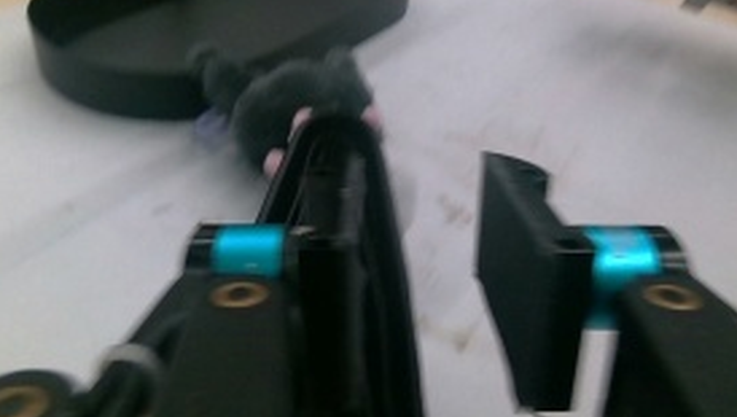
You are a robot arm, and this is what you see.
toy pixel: (297, 90)
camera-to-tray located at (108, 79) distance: 288 millimetres
